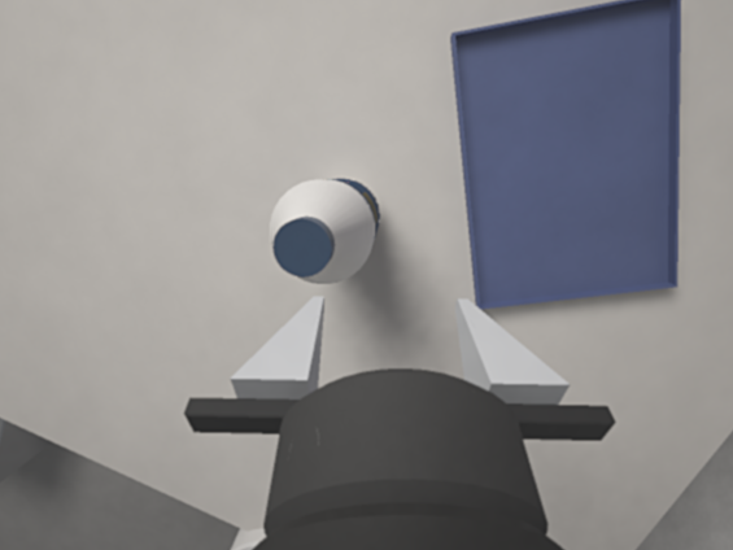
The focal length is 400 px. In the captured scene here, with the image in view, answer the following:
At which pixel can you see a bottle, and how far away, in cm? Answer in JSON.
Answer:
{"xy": [314, 239], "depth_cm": 20.1}

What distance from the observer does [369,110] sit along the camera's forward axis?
355 mm

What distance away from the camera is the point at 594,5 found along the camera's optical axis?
0.314 metres

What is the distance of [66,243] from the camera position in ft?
1.324

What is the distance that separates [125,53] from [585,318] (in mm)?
488

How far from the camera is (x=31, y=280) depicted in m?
0.416

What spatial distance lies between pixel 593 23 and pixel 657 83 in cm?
7.2

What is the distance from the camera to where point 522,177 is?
35.7 cm

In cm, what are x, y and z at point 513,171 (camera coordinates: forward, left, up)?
(35.6, -12.9, 9.1)

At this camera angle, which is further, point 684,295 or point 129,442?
point 129,442

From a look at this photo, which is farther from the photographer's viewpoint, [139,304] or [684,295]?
[139,304]

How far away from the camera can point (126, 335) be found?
42.4cm

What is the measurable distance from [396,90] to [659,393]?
38.0cm

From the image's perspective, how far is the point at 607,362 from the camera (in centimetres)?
39.5

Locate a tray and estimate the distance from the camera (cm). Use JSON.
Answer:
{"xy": [572, 151], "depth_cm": 34.9}

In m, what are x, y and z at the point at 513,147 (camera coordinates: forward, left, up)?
(0.351, -0.127, 0.111)

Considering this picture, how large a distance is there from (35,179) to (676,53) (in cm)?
57.9

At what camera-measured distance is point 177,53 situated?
1.160 feet
